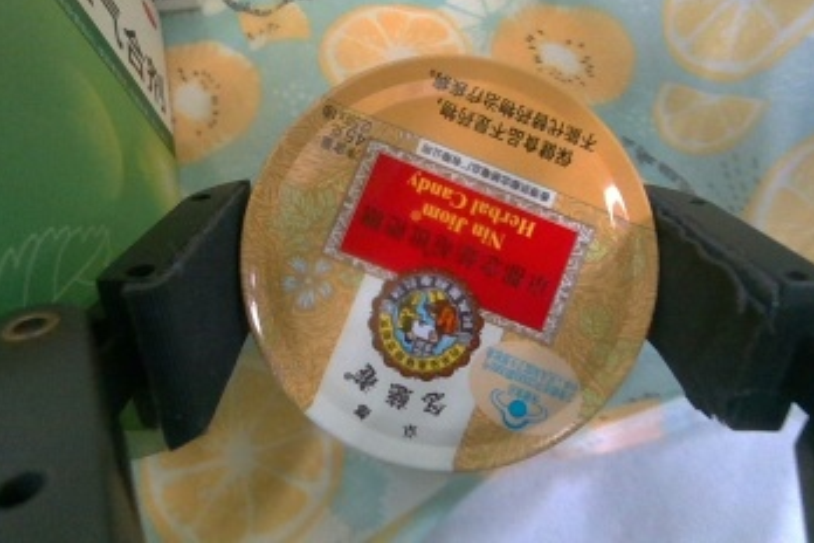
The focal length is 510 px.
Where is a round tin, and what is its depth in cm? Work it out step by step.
Pixel: (450, 258)
Opposite edges: (242, 263), (656, 263)
Apparent size = 656 - 242 = 414 px
True size ≈ 6.4 cm
Distance = focal length × true size / apparent size = 510 × 6.4 / 414 = 7.9 cm
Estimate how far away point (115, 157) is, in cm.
10.5
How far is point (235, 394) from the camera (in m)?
0.131
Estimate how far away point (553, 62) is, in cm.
17.4
